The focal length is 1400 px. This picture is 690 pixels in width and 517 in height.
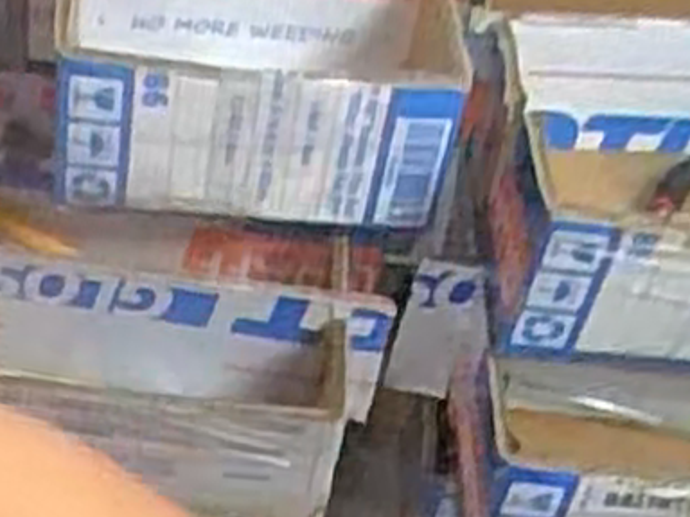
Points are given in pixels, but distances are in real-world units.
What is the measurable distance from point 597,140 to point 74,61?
24.1 cm

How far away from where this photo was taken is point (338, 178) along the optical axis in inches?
21.24

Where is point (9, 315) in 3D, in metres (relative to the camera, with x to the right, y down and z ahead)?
(-0.134, 0.023, 0.551)

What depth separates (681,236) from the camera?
0.481 meters

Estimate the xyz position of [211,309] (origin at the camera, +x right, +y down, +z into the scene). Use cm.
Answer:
(-5.2, 2.0, 54.3)

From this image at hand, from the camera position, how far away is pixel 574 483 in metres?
0.506

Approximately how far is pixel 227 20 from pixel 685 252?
8.65 inches

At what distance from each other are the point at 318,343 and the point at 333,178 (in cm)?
6.5

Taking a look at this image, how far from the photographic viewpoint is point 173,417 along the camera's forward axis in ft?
1.629

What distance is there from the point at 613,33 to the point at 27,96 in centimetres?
25.0

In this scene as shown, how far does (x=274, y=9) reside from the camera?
1.953ft

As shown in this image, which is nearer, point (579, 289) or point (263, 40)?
point (579, 289)

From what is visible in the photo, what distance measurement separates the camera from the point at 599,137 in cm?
61.3

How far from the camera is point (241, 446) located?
0.506 metres

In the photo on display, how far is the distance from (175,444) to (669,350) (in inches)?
7.33

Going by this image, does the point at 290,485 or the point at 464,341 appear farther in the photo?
the point at 464,341

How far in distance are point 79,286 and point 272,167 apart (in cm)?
8.7

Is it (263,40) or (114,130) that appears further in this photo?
(263,40)

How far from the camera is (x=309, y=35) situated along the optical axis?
60.8cm

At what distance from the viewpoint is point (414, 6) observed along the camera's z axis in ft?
1.966

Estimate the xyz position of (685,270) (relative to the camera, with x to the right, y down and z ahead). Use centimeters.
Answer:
(11.6, 0.4, 49.6)
